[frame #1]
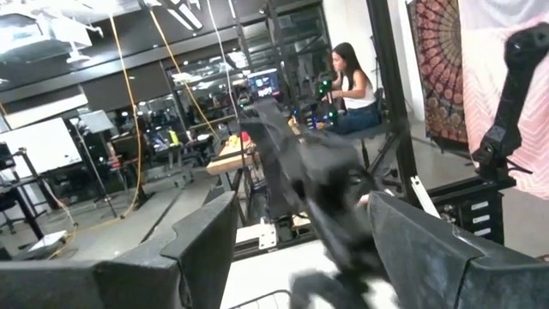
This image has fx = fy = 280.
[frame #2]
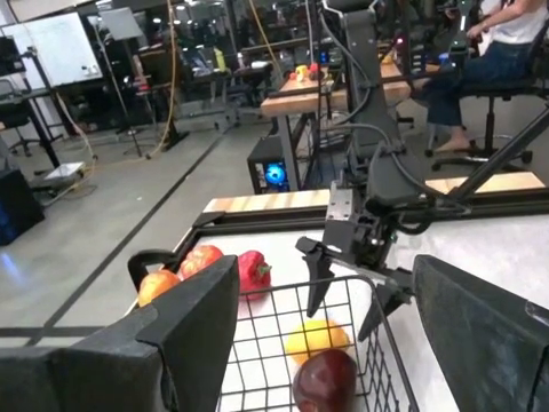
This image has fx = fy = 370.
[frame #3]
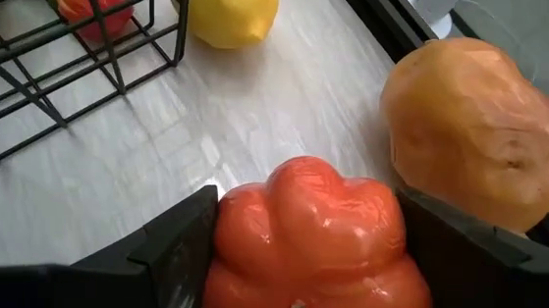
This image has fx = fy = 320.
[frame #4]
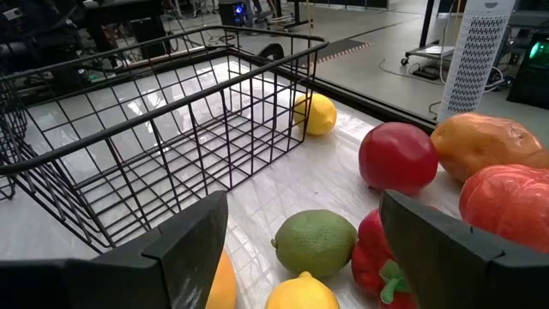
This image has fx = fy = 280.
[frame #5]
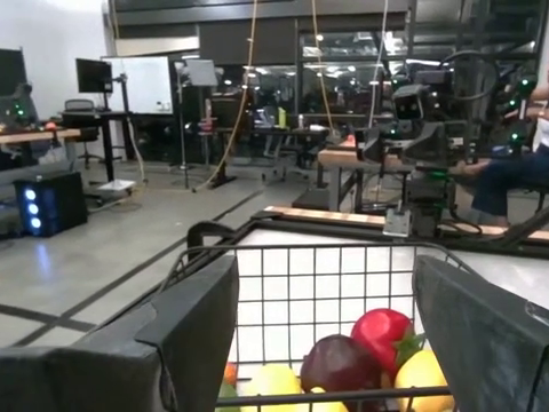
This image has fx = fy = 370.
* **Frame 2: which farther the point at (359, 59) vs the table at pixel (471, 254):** The table at pixel (471, 254)
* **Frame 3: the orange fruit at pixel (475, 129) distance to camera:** 0.13 m
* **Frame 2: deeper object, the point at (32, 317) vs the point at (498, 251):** The point at (32, 317)
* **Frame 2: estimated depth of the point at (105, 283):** 2.17 m
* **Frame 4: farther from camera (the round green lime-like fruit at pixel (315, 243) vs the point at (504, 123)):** The point at (504, 123)
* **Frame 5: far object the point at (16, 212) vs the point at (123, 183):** The point at (123, 183)
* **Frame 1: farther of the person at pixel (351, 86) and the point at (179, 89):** The point at (179, 89)
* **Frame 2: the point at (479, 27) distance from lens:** 2.16 m
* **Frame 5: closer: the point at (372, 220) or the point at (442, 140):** The point at (442, 140)
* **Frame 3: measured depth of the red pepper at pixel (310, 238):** 0.09 m
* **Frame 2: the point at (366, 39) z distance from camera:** 0.49 m
